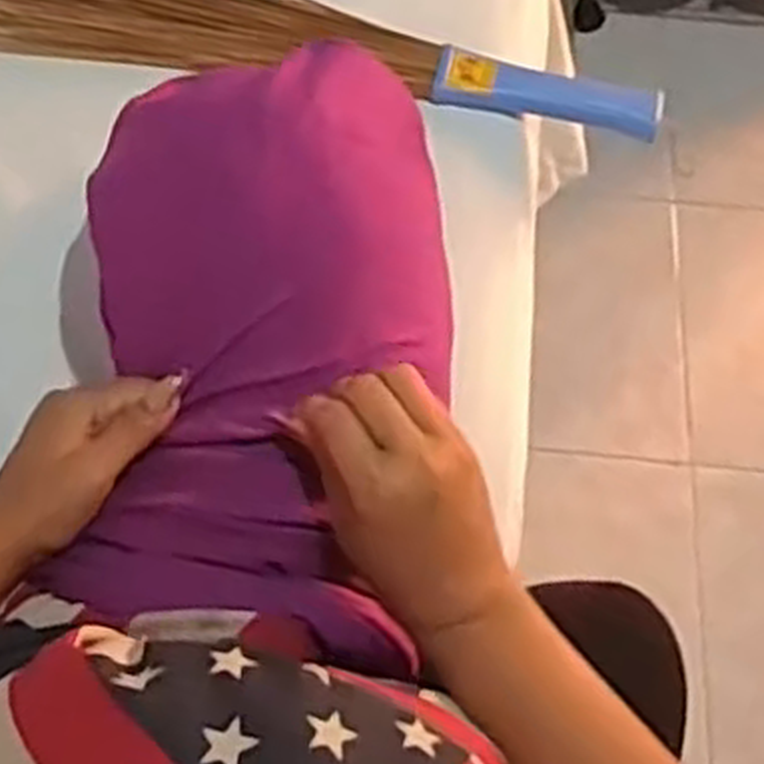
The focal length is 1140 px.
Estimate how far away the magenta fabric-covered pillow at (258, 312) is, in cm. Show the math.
Opposite edges: (310, 46), (238, 613)
Physical size ≈ 29.7 cm
Size in the image = √((310 − 238)² + (613 − 46)²) = 572 px
Distance from the camera = focal length × physical size / size in the image = 1140 × 29.7 / 572 = 59.2 cm
